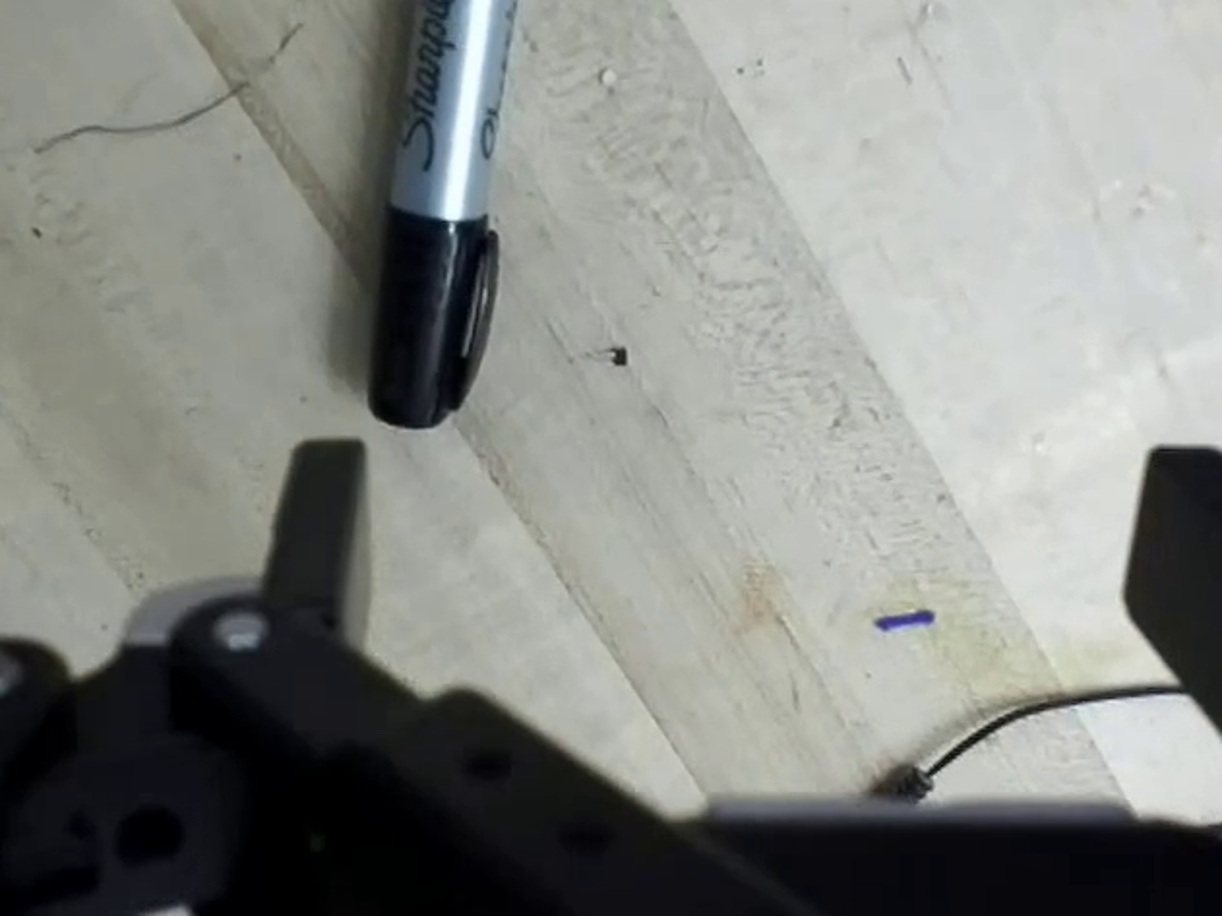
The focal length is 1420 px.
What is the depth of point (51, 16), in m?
0.314
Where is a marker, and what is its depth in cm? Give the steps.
Pixel: (442, 243)
Edges: (406, 96), (500, 108)
Size in pixels = √((500 − 406)² + (108 − 96)²) = 95 px
True size ≈ 2.0 cm
Depth = focal length × true size ÷ size in pixels = 1420 × 2.0 ÷ 95 = 29.9 cm
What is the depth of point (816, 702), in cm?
36.2
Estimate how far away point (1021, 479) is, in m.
0.344
